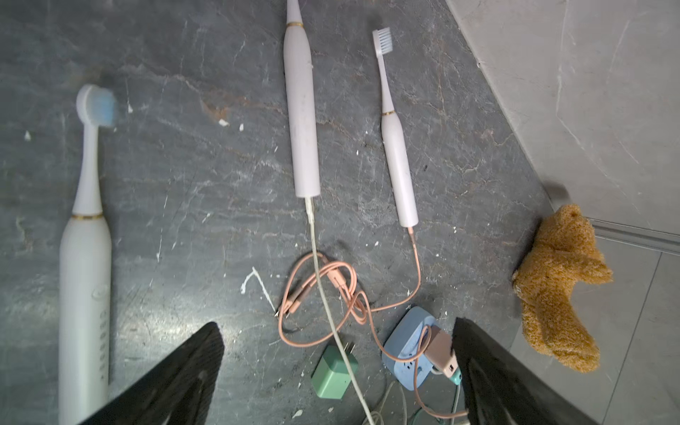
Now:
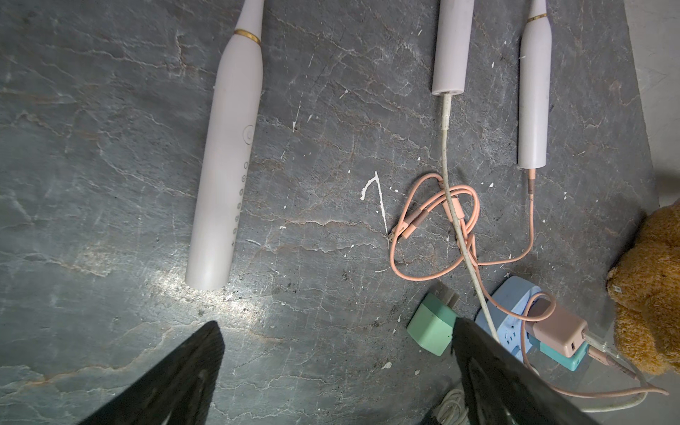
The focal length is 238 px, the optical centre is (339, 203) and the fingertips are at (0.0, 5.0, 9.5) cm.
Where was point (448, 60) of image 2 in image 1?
[301, 174]
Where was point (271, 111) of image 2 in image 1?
[131, 252]
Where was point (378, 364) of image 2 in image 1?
[288, 415]
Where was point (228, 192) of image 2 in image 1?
[86, 343]
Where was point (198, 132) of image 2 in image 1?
[54, 291]
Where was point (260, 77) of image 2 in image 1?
[106, 243]
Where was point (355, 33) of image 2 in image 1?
[207, 168]
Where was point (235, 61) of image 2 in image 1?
[73, 242]
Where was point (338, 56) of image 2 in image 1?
[194, 190]
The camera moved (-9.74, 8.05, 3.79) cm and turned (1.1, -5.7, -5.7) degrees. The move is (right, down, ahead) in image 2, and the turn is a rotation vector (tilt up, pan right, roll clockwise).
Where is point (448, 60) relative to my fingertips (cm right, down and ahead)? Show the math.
Match in image 1: (301, 174)
Lens distortion: small
Corrected for the turn = (301, 174) rotated by (-1.1, 5.7, 5.7) degrees = (328, 176)
Disparity in x = 328 - 448 = -120 px
Pixels from centre = 328 - 339 = -11 px
Depth = (focal length * move right - pixels from centre * move ahead) / disparity = (238 * (-9.74) - (-11) * 3.79) / (-120) = (-2318.12 - (-41.69)) / (-120) = -2276.43 / (-120) = 19.0 cm
Right of the camera ~ 8.8 cm
Down from the camera ~ -10.7 cm
Offset = (right, down, depth) - fingertips = (8.8, -10.7, 19.0) - (0.0, 5.0, 9.5) = (8.8, -15.7, 9.5) cm
Would the fingertips close on that exact spot? no
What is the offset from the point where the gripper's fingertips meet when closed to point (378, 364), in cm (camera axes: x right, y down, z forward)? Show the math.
Match in image 1: (288, 415)
Lens distortion: small
Corrected for the turn = (288, 415) rotated by (-1.1, 5.7, 5.7) degrees = (291, 414)
Disparity in x = 291 - 378 = -87 px
Pixels from centre = 291 - 339 = -48 px
Depth = (focal length * move right - pixels from centre * move ahead) / disparity = (238 * (-9.74) - (-48) * 3.79) / (-87) = (-2318.12 - (-181.92)) / (-87) = -2136.2 / (-87) = 24.6 cm
Right of the camera ~ 4.1 cm
Down from the camera ~ 15.7 cm
Offset = (right, down, depth) - fingertips = (4.1, 15.7, 24.6) - (0.0, 5.0, 9.5) = (4.1, 10.7, 15.1) cm
Would the fingertips close on that exact spot? no
